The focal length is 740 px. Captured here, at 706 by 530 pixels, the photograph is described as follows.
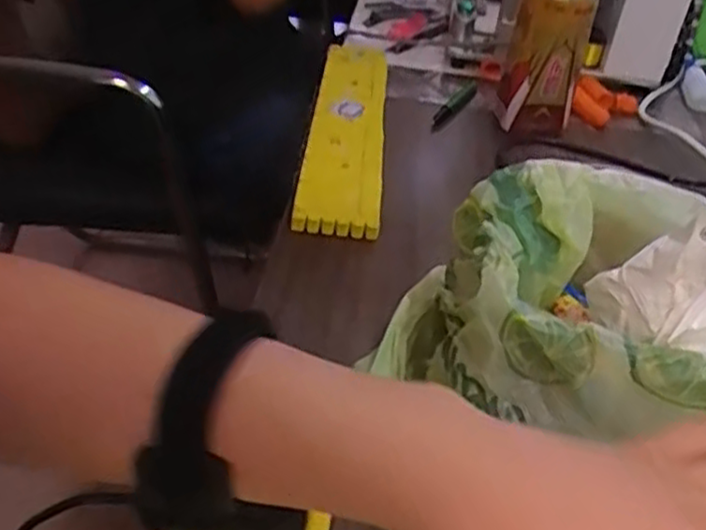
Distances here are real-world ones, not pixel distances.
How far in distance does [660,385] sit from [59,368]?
266 mm

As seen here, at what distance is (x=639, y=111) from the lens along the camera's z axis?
79.1 cm

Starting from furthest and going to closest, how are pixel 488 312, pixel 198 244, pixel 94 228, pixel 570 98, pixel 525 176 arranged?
pixel 198 244 → pixel 94 228 → pixel 570 98 → pixel 525 176 → pixel 488 312

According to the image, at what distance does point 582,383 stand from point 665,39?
58.5 centimetres

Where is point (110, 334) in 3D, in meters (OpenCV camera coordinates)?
(-0.102, 0.029, 0.312)

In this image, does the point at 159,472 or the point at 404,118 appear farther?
the point at 404,118

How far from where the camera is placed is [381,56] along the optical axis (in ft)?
2.792

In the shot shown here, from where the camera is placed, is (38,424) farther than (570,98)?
No

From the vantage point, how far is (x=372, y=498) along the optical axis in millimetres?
256

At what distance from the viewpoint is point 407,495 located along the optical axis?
0.255 meters

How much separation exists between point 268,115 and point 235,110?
69 mm

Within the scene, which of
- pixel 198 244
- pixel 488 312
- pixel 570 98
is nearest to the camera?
pixel 488 312

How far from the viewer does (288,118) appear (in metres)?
1.043

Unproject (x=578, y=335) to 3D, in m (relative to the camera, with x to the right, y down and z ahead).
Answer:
(0.104, 0.033, 0.341)

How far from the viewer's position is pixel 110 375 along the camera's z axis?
1.043ft

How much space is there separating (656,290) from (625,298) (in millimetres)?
17

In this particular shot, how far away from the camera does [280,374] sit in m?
0.248

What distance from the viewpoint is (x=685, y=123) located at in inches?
32.21

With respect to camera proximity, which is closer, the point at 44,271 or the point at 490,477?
the point at 490,477

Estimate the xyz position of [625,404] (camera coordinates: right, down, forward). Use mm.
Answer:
(131, 68, 357)

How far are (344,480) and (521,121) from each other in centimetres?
53.7

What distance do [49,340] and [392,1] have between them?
2.746 ft

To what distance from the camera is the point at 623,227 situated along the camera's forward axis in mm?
435
